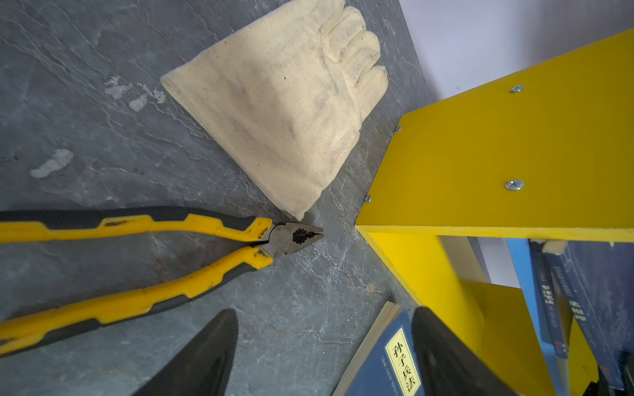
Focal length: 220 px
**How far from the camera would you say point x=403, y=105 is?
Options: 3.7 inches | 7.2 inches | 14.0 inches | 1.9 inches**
14.0 inches

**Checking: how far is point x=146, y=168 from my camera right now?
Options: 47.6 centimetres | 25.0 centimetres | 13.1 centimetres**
13.1 centimetres

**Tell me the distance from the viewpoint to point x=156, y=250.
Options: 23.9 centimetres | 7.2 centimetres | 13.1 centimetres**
13.1 centimetres

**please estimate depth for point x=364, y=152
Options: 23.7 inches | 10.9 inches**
10.9 inches

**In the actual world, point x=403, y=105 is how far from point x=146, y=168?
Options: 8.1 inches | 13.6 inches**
13.6 inches

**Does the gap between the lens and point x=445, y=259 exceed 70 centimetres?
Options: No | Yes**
No

